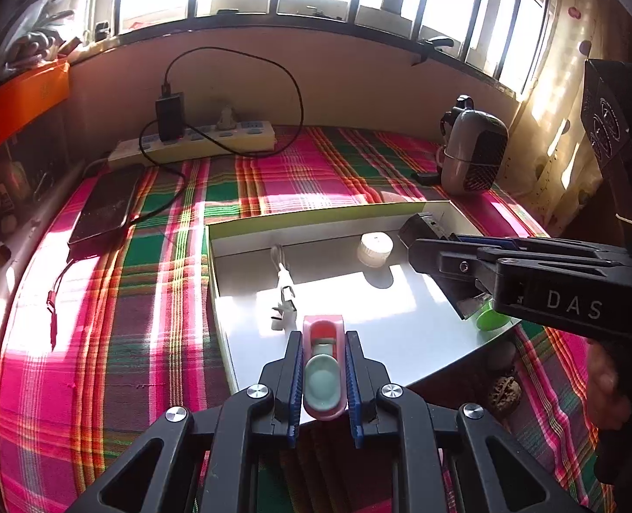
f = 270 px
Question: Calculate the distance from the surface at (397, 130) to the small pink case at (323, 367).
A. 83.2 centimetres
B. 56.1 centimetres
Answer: B. 56.1 centimetres

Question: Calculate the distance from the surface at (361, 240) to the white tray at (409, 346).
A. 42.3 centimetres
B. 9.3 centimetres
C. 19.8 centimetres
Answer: B. 9.3 centimetres

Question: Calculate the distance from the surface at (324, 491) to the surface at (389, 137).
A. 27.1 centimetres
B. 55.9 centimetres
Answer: B. 55.9 centimetres

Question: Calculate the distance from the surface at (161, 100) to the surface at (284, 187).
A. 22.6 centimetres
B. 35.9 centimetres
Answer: A. 22.6 centimetres

